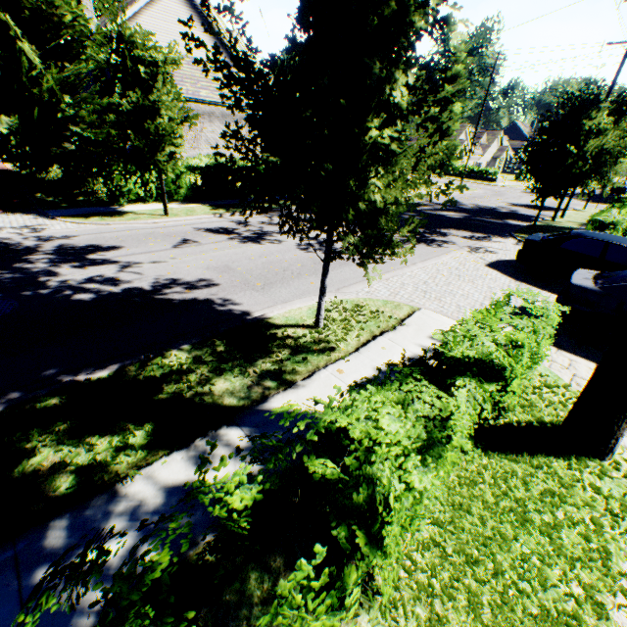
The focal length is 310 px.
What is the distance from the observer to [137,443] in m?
3.74

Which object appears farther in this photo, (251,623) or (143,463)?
(143,463)

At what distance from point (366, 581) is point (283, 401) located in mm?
2396

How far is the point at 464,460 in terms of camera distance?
13.4 ft

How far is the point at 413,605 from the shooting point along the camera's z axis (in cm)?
274

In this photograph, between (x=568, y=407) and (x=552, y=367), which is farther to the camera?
(x=552, y=367)

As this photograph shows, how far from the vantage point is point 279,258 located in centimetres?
1027

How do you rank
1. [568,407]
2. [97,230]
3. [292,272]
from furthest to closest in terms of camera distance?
[97,230] > [292,272] > [568,407]

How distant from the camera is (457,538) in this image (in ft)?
10.6

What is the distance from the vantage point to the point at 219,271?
8914 mm

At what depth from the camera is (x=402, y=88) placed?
3646 mm

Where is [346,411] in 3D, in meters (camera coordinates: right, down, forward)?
(0.29, 0.87, 2.76)

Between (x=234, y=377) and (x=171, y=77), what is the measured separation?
11710 millimetres

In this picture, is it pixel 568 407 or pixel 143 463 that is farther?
pixel 568 407

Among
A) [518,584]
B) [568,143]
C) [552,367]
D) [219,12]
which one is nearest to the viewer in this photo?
[518,584]

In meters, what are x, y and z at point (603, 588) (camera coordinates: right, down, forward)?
(2.74, 2.59, 2.95)

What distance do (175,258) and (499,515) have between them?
9.54 metres

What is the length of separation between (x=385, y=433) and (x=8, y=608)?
3.31m

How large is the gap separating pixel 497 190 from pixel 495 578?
42336 millimetres

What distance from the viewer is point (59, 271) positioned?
8.02 m

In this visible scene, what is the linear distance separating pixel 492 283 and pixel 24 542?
11084 millimetres

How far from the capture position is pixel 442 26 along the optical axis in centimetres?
322

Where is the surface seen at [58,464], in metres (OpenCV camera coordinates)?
(-2.85, 1.69, 3.50)
